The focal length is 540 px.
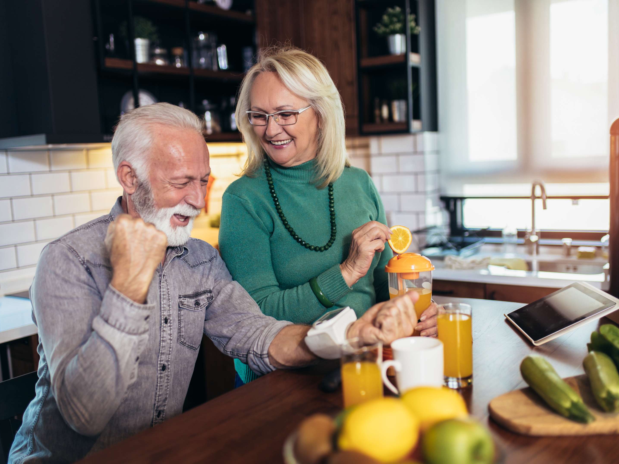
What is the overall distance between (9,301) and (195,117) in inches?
60.8

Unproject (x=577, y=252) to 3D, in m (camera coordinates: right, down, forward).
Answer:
(1.42, 0.11, 2.90)

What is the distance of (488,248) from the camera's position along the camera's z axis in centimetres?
324

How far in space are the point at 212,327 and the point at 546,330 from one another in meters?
0.84

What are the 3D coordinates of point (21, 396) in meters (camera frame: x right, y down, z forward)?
(-0.71, 0.41, 1.32)

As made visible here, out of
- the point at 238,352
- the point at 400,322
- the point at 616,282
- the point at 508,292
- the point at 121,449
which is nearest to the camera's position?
the point at 121,449

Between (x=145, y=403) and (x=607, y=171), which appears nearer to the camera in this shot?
(x=145, y=403)

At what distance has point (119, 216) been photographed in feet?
3.57

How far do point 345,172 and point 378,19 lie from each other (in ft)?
6.44

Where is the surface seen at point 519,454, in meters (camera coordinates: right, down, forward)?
(0.32, 0.34, 0.83)

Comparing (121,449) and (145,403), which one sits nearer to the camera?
(121,449)

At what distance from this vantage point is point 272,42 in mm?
3476

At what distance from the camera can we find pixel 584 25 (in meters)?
2.99

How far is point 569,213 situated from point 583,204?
0.30 ft

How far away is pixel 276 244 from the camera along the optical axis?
1596 millimetres

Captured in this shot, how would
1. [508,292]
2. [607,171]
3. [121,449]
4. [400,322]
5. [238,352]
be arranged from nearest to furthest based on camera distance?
[121,449] < [400,322] < [238,352] < [508,292] < [607,171]

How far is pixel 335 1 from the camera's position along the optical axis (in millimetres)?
3399

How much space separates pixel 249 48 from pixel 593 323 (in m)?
2.73

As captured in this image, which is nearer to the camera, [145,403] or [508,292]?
[145,403]

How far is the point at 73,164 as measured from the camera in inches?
109

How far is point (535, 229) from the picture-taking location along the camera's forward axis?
3.10 meters

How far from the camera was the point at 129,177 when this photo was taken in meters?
1.35

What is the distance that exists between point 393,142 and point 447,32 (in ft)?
2.54
